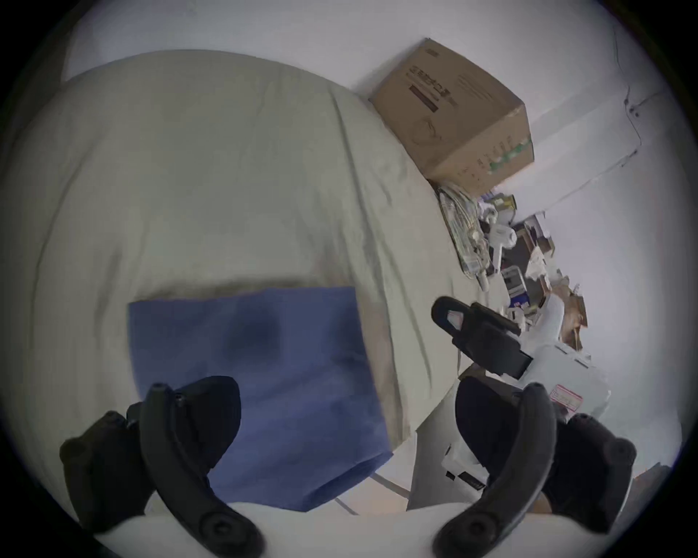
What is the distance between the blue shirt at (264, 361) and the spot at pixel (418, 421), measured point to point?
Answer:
0.244 meters
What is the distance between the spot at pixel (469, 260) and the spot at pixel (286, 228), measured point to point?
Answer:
0.552 meters
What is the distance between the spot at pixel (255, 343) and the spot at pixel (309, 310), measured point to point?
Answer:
0.067 meters
